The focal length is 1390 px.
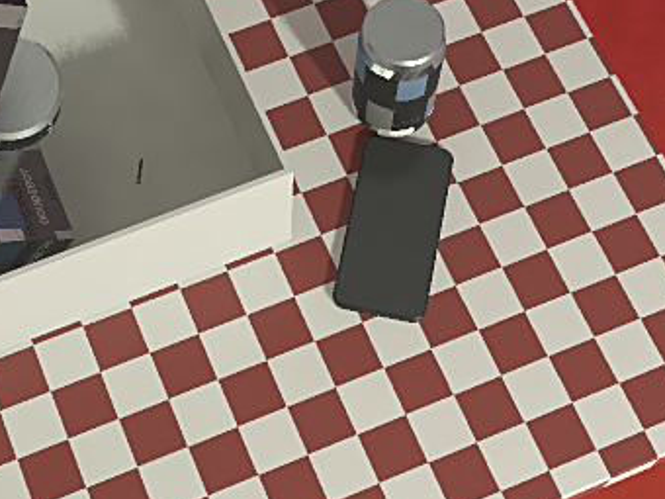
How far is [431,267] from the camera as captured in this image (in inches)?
43.17

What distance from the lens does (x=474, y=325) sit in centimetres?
108.7

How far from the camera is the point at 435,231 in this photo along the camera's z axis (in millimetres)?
1109

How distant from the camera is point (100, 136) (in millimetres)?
1136

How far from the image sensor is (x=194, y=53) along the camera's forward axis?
1.171 meters

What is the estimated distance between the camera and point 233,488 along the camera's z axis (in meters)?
1.028

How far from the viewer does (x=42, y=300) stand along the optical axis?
1.013 m

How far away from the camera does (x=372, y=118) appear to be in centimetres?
112.6
